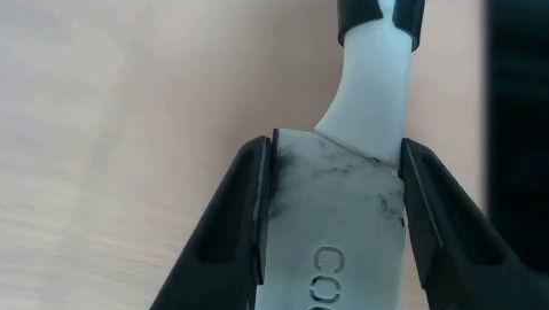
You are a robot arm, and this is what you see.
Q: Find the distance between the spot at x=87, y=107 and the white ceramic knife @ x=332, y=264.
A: Roughly 152 mm
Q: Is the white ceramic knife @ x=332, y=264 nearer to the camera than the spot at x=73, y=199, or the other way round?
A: The white ceramic knife @ x=332, y=264
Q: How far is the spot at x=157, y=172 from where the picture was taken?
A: Roughly 184 mm
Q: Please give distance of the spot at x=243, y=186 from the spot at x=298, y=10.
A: Roughly 142 mm
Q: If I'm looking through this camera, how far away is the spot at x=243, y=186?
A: Roughly 105 mm
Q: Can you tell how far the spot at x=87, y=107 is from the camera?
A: Roughly 199 mm
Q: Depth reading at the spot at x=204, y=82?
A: Roughly 200 mm
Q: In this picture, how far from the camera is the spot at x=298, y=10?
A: Roughly 212 mm
